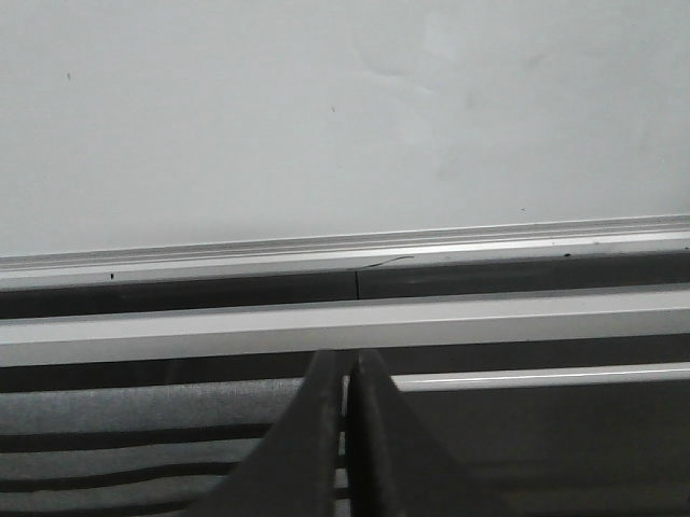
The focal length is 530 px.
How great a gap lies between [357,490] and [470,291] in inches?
8.35

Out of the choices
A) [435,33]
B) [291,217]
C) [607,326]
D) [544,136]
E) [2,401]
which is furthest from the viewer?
[2,401]

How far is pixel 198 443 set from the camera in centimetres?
34.2

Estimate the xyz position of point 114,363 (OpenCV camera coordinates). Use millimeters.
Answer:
(-136, 75, 316)

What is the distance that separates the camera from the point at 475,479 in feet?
0.23

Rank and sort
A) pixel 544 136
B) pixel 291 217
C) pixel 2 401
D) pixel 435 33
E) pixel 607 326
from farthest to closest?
1. pixel 2 401
2. pixel 607 326
3. pixel 291 217
4. pixel 544 136
5. pixel 435 33

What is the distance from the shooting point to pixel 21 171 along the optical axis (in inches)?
9.45

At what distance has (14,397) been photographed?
32.9 centimetres

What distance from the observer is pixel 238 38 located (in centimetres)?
20.5

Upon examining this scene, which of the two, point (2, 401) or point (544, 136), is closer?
point (544, 136)

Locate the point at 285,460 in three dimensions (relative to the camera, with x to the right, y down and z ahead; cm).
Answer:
(-0.8, 3.0, 7.1)

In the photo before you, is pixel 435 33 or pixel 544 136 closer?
pixel 435 33

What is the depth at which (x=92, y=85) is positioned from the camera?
21.7cm

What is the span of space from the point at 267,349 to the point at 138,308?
0.07 m

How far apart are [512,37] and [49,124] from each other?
19.3 cm

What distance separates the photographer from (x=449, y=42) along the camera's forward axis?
8.08 inches

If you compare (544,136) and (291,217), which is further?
(291,217)

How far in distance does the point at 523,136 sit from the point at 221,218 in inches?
5.56

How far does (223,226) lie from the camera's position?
0.26 metres

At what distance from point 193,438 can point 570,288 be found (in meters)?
0.24

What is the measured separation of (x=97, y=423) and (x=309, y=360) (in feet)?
0.46

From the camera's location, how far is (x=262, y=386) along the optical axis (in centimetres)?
32.2

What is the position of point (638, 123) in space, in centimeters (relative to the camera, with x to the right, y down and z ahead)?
(12.1, -4.7, 22.2)
